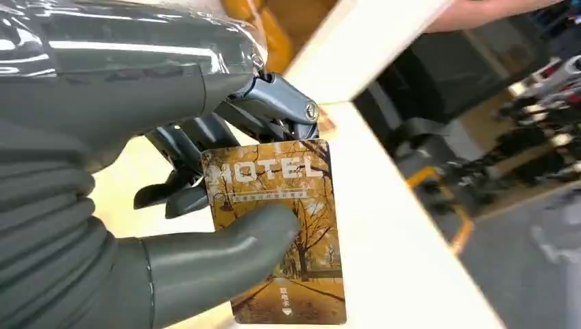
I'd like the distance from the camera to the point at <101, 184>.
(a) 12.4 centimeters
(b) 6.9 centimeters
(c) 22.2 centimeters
(c)
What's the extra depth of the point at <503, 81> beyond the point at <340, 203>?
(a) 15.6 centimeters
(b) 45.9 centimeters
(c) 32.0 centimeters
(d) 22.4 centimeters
(b)
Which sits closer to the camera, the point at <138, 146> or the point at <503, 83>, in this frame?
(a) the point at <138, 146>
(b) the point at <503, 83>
(a)
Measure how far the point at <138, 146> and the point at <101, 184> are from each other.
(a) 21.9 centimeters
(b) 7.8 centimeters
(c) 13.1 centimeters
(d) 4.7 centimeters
(d)
